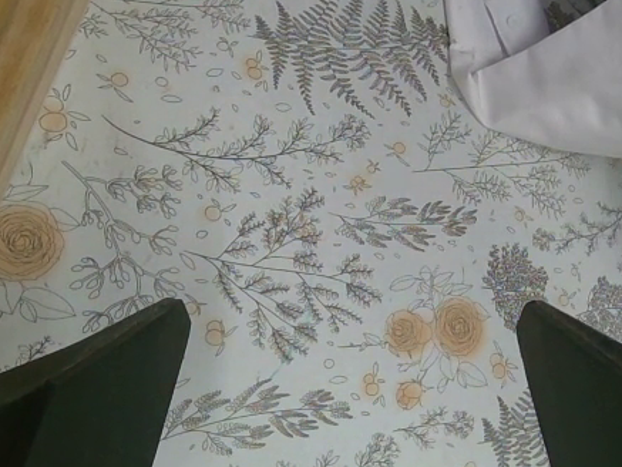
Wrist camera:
How far back from the lens is the point at [295, 278]? Use centimetres. Reply in plain English.
About 33 centimetres.
Where along the depth axis is the point at [39, 462], counting from the camera? Use centimetres. Reply in plain English.
9 centimetres from the camera.
Who's farther from the camera here, the point at [510, 207] or the point at [238, 319]? Reply in plain English.
I think the point at [510, 207].
Please report the distance between the lens and the point at [403, 393]. Use centimetres. Reply in plain English.
Approximately 34 centimetres.
Distance of the point at [235, 321] from the lens? Use centimetres. Reply in plain English.
That's 31 centimetres.
distance from the point at [510, 207] to the point at [403, 393]? Use centimetres. Reply in plain English.
The distance is about 16 centimetres.
How far back from the lens is the point at [242, 316]? Use centimetres. Reply in plain English.
I'd say 32 centimetres.
